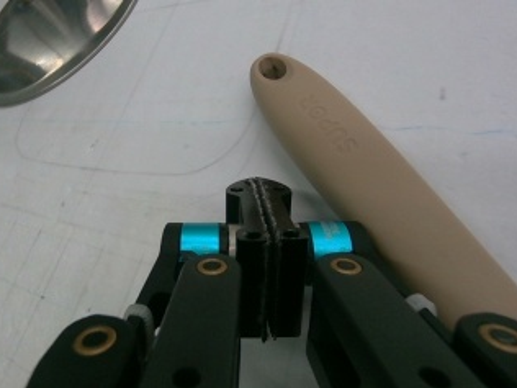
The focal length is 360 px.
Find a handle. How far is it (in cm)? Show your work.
Pixel: (364, 164)
Edge pixels: (375, 237), (430, 185)
Apparent size = sqrt((430 - 375)^2 + (237 - 185)^2) = 76 px
Real size: about 1.6 cm
Distance from the camera = focal length * real size / apparent size = 360 * 1.6 / 76 = 7.6 cm
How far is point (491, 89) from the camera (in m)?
0.100
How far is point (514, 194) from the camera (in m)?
0.087
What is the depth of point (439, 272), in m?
0.069
